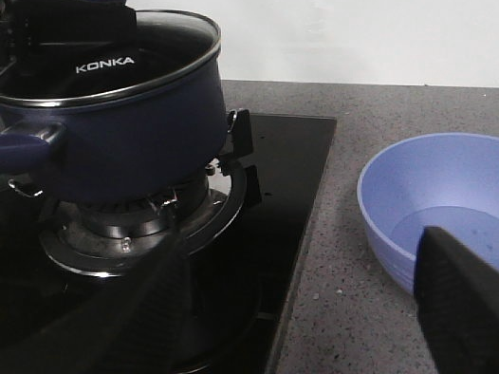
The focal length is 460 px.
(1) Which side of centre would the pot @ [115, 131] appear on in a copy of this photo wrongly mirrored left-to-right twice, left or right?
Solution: left
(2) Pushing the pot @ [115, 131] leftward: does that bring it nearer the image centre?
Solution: no
